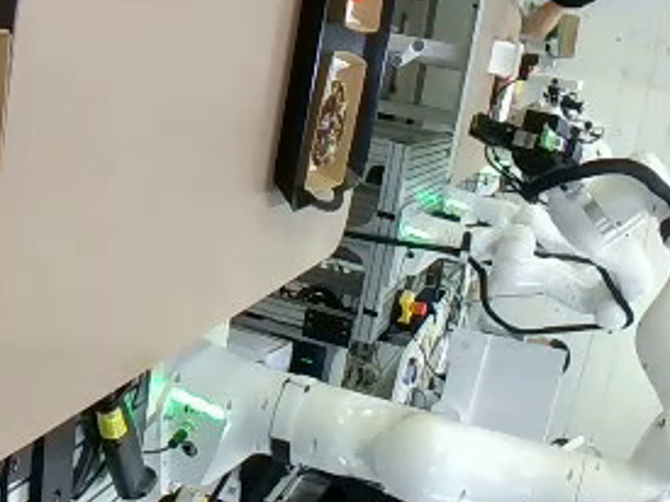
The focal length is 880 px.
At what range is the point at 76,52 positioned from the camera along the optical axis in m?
0.49

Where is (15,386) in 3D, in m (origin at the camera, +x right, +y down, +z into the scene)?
(-0.196, 0.083, 0.515)

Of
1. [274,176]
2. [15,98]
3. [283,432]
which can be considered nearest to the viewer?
[15,98]

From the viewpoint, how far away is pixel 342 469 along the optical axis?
112.3cm

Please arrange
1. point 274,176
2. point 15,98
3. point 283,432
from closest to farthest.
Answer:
point 15,98 → point 274,176 → point 283,432

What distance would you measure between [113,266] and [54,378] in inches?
3.65

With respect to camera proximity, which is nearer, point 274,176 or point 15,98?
point 15,98

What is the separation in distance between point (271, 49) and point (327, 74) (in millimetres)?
86

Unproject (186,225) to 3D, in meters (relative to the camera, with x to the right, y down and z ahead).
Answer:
(-0.120, -0.021, 0.705)

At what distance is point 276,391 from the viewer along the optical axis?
1.12 meters

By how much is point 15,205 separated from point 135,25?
155 mm

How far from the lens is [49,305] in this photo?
53.4 cm

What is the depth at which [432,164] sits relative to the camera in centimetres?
302.1

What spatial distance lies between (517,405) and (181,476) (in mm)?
2091

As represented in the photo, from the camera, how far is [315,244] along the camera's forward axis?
3.590ft

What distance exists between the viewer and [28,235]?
1.622ft

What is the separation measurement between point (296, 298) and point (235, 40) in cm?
217.3

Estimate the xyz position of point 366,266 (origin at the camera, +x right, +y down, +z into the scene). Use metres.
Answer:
(0.098, 0.048, 2.694)

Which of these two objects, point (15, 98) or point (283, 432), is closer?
point (15, 98)

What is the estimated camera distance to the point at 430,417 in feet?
3.55

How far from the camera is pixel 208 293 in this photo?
2.583 ft

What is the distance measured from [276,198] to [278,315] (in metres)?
1.98
